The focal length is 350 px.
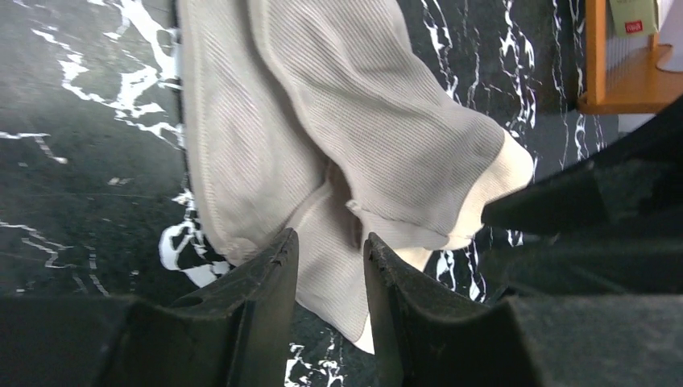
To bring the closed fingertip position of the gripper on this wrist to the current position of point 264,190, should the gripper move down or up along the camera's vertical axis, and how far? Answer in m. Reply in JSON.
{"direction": "up", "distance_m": 0.021}

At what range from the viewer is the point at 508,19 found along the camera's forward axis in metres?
0.272

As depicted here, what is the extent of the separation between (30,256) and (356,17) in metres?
0.166

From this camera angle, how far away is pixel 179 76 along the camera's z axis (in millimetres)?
141

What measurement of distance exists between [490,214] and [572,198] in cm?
3.8

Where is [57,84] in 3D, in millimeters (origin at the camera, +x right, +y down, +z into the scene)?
(-96, -39, 119)

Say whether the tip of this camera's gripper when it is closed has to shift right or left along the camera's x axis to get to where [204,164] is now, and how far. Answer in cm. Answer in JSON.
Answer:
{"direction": "left", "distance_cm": 5.5}

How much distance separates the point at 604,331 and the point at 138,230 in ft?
0.500

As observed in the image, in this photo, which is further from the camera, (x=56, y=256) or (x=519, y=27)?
(x=519, y=27)

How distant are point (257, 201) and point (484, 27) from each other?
0.214 meters

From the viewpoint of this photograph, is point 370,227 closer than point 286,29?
No

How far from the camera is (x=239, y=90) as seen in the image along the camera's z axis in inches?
6.14

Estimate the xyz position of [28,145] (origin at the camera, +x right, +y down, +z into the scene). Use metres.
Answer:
(-0.105, -0.018, 0.117)

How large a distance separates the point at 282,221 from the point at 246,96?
6.3 cm

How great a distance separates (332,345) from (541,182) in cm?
15.1

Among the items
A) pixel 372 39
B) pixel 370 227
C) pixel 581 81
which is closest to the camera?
pixel 372 39

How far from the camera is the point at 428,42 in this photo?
0.732ft

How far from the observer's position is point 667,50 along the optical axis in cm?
41.1

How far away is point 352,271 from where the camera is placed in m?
0.196

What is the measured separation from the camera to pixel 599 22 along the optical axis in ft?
1.043

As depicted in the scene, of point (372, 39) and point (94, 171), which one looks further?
point (372, 39)

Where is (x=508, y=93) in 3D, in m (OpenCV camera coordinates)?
(0.146, -0.086, 0.290)

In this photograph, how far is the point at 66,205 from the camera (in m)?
0.126

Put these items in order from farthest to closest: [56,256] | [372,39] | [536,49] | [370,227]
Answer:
1. [536,49]
2. [370,227]
3. [372,39]
4. [56,256]

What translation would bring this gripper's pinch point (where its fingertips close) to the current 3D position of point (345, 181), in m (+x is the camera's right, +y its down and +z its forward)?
(0.008, -0.026, 0.038)

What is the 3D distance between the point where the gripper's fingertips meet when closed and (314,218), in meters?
0.035

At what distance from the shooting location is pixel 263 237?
0.173 meters
